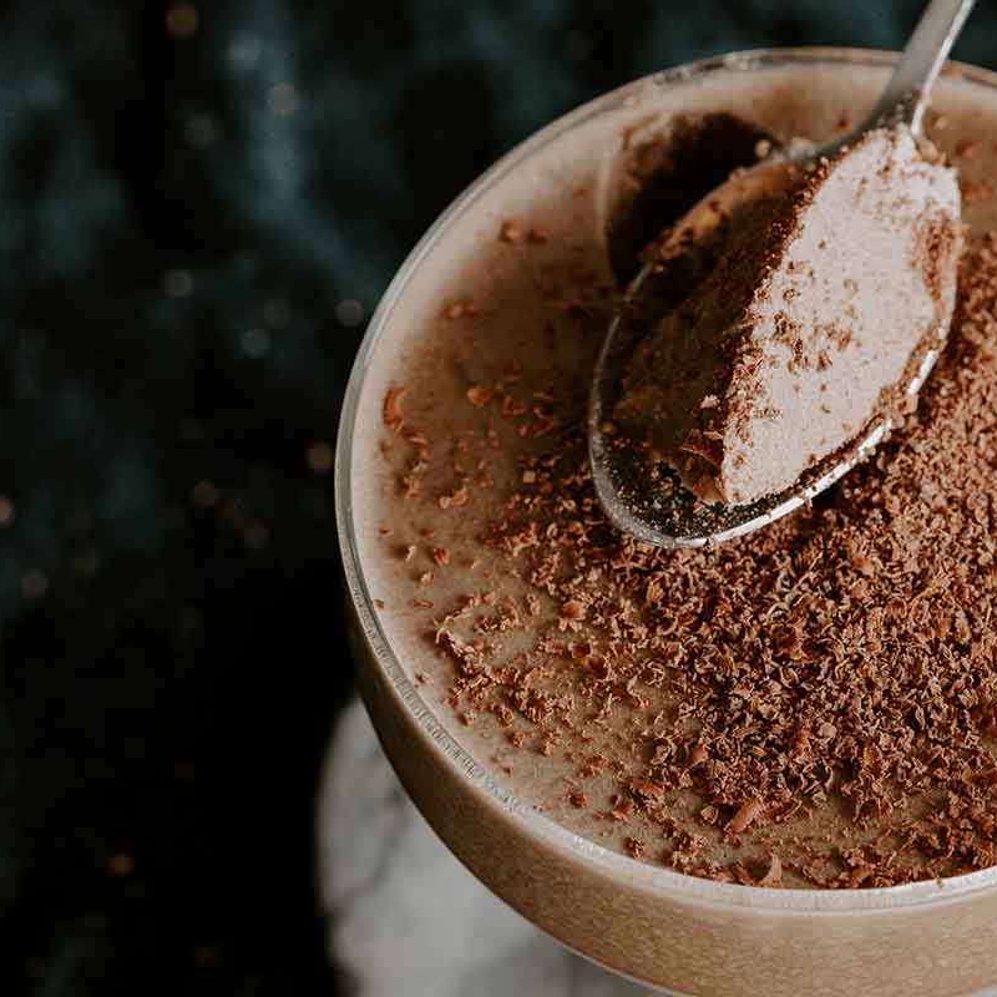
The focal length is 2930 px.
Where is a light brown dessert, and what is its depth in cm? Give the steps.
Pixel: (791, 313)
Opposite edges: (664, 459), (926, 156)
Apparent size = √((926 − 664)² + (459 − 156)²) = 401 px
True size ≈ 3.9 cm
Depth = focal length × true size ÷ apparent size = 2930 × 3.9 ÷ 401 = 28.5 cm
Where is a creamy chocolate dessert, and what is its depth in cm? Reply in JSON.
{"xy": [889, 577], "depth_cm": 27.5}
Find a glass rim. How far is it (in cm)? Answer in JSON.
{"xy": [866, 892], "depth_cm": 26.2}
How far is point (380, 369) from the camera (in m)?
0.292
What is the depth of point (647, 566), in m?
0.278
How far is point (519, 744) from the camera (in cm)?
27.0
